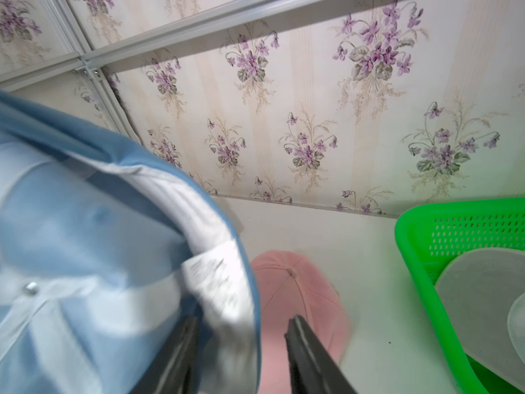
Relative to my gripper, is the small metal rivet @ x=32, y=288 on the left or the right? Left
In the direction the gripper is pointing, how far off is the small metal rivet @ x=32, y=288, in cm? 0.5 centimetres
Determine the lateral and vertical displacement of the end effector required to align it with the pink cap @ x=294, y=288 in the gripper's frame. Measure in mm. 71 millimetres to the right; 138 millimetres down
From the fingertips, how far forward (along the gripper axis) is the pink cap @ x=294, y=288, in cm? 14.9 centimetres
